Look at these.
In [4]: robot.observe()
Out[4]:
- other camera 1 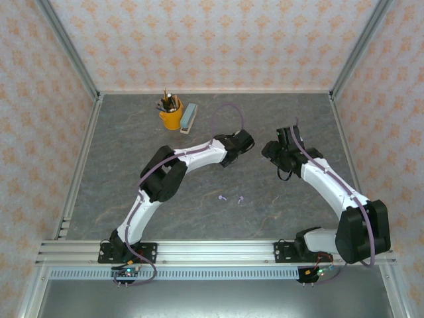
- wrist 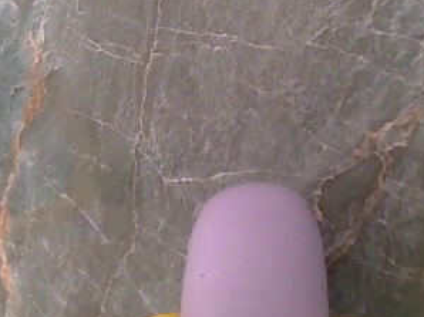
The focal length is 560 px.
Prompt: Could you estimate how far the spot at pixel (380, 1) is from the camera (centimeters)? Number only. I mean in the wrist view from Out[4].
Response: 9.5

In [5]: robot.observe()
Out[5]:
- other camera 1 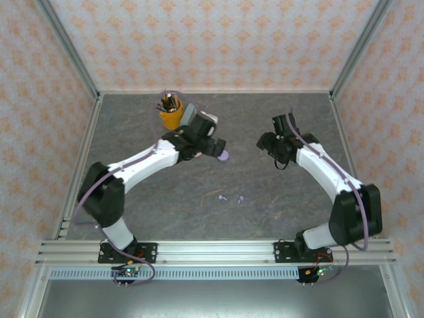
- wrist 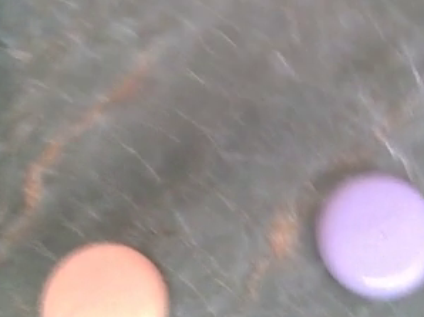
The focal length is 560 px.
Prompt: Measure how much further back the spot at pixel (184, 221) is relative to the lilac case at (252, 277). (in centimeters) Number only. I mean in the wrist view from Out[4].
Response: 6.5

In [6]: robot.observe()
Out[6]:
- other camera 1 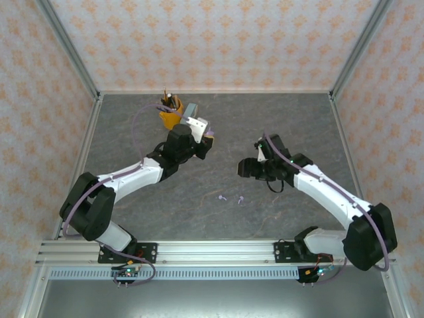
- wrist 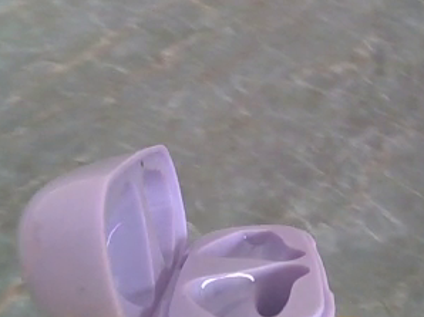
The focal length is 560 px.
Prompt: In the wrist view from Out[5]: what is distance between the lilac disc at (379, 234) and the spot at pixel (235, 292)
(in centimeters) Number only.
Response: 6.4

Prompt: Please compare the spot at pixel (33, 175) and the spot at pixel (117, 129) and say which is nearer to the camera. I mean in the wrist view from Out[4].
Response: spot at pixel (117, 129)

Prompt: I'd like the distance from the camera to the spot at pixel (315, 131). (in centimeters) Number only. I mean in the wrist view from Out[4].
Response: 10.7

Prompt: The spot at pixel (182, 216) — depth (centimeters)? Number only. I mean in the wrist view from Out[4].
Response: 13.4

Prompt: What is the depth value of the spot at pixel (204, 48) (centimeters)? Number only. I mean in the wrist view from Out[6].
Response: 37.3

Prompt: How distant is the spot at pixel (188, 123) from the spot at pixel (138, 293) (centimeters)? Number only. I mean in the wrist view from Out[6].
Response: 26.9

